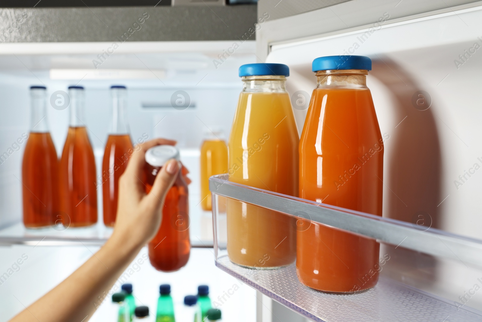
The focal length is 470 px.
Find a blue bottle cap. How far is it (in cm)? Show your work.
Pixel: (342, 62)
Edge pixels: (312, 63), (371, 62)
Size in the image = √((371 - 312)² + (63 - 62)²) = 59 px
Physical size ≈ 4.4 cm
Distance = focal length × physical size / size in the image = 470 × 4.4 / 59 = 35.1 cm
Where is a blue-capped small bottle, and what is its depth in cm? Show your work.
Pixel: (262, 168)
Edge pixels: (261, 268), (265, 63)
Size in the image = √((265 - 261)² + (268 - 63)²) = 205 px
Physical size ≈ 17.8 cm
Distance = focal length × physical size / size in the image = 470 × 17.8 / 205 = 40.8 cm
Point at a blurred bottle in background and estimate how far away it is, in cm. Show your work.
Pixel: (39, 167)
Edge pixels: (38, 86), (40, 226)
Size in the image = √((40 - 38)² + (226 - 86)²) = 140 px
Physical size ≈ 20.5 cm
Distance = focal length × physical size / size in the image = 470 × 20.5 / 140 = 68.8 cm
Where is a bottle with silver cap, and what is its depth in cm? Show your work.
Pixel: (173, 214)
Edge pixels: (163, 145), (173, 271)
Size in the image = √((173 - 163)² + (271 - 145)²) = 126 px
Physical size ≈ 17.1 cm
Distance = focal length × physical size / size in the image = 470 × 17.1 / 126 = 63.8 cm
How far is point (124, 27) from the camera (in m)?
0.525
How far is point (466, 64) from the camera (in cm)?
33.1
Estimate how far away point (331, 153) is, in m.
0.360
